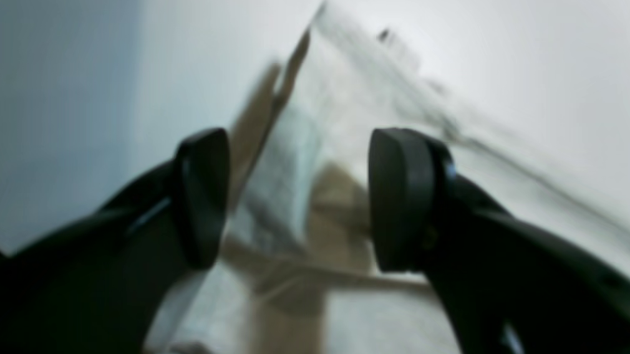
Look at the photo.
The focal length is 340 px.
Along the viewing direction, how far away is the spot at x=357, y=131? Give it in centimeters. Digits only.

15

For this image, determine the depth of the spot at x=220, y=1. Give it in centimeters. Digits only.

15

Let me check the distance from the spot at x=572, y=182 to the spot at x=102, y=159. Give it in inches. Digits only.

9

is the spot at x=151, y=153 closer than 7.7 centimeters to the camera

nope

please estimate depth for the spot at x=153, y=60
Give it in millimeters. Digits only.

140

